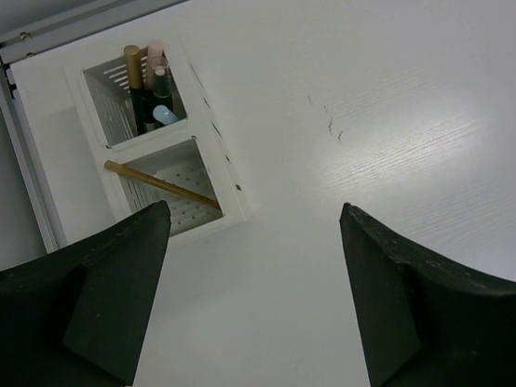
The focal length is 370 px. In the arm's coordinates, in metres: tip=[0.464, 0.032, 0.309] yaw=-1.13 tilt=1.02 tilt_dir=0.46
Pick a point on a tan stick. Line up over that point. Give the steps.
Tan stick: pixel (119, 168)
Spot straight below the gripper: (272, 215)
Offset right in the picture: about -0.127 m
Offset up in the picture: about 0.040 m
Picture right, in the arm's axes = (cos(yaw), sin(yaw)) = (cos(-1.13), sin(-1.13)) = (0.427, -0.904)
Picture up, in the arm's axes = (-sin(yaw), cos(yaw)) = (0.904, 0.427)
Move = offset right * picture right + offset up * picture up = -0.127 * (0.427, -0.904) + 0.040 * (0.904, 0.427) = (-0.018, 0.132) m
New position = tip + move = (0.464, 0.032) + (-0.018, 0.132) = (0.446, 0.164) m
Length of the move = sqrt((-0.018)^2 + 0.132^2) = 0.133 m
Already lined up (within 0.02 m)? 0.133 >= 0.02, so no
